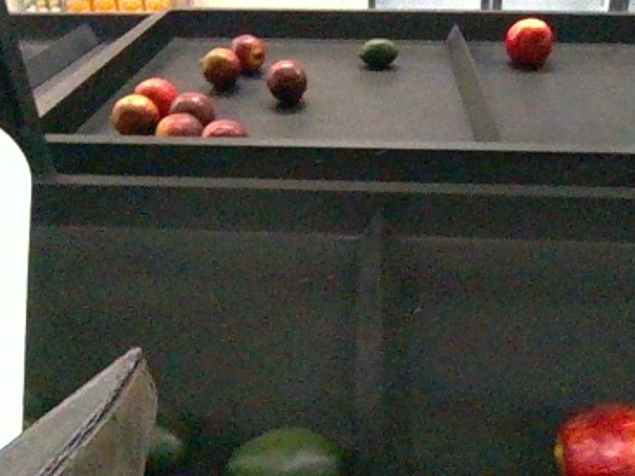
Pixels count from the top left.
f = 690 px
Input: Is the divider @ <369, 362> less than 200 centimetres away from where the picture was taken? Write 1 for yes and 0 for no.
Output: 1
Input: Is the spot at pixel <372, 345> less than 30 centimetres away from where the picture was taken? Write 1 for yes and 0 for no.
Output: 0
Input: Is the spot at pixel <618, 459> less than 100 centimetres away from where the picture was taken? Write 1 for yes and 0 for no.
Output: 1
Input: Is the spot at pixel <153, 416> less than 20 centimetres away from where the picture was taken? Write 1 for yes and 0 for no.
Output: 1
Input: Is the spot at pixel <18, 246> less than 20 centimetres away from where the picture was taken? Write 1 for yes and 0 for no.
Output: 0
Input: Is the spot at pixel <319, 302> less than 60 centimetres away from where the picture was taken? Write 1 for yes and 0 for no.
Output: 0
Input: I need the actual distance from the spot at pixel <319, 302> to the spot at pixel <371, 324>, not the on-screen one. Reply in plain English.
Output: The segment joining the spot at pixel <319, 302> and the spot at pixel <371, 324> has a length of 8.9 centimetres.
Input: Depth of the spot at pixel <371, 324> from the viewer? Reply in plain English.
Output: The camera sees the spot at pixel <371, 324> at a depth of 74.0 centimetres.
